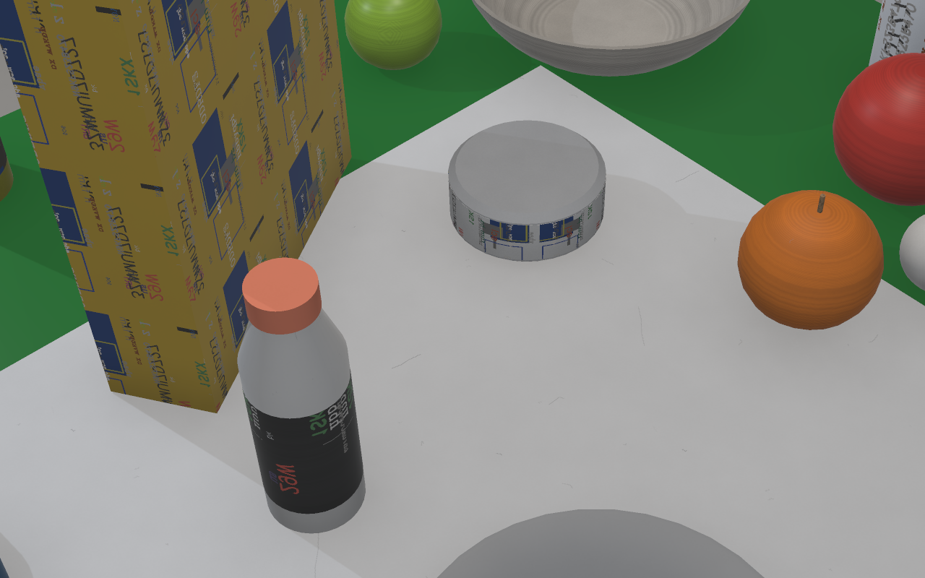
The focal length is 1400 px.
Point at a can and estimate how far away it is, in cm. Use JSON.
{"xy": [527, 191], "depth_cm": 73.7}
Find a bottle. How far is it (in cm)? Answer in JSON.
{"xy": [300, 399], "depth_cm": 56.5}
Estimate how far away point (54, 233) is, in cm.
77.7
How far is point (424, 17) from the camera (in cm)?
84.2
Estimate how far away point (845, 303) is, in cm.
67.2
